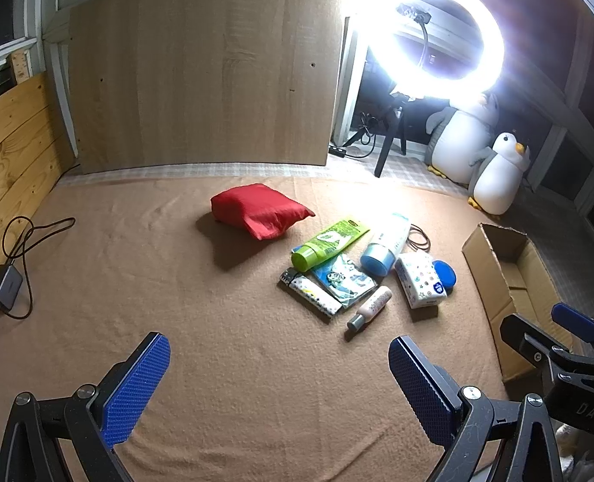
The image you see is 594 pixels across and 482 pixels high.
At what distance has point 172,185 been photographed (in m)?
0.438

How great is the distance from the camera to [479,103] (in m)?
0.464

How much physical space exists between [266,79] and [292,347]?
0.440m

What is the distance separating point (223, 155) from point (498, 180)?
60.3 cm

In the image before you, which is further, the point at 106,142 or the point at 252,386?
the point at 106,142

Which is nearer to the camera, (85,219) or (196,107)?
(85,219)

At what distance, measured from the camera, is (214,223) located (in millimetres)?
384

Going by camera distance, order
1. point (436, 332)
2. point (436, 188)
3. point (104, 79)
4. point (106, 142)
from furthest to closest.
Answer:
point (436, 188) → point (106, 142) → point (104, 79) → point (436, 332)

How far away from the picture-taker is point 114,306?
266 mm

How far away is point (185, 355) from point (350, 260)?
0.242 metres

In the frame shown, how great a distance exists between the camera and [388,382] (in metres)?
0.253

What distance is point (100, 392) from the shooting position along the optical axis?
0.183 feet

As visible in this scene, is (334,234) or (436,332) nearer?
(436,332)

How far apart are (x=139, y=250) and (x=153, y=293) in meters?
0.080

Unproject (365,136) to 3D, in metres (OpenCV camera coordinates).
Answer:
(0.183, -0.276, 0.651)

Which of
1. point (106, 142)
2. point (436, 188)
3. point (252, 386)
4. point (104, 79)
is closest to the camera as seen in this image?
point (252, 386)

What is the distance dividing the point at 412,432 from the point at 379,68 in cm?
63.8

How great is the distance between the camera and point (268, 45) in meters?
0.381

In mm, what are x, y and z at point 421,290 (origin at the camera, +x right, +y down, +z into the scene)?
(160, 61, 311)

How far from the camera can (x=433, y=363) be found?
10.70 inches

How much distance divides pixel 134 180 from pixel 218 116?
204 millimetres

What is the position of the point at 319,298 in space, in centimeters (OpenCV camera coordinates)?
(2.7, 6.7, 30.8)

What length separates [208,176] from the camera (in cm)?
46.7
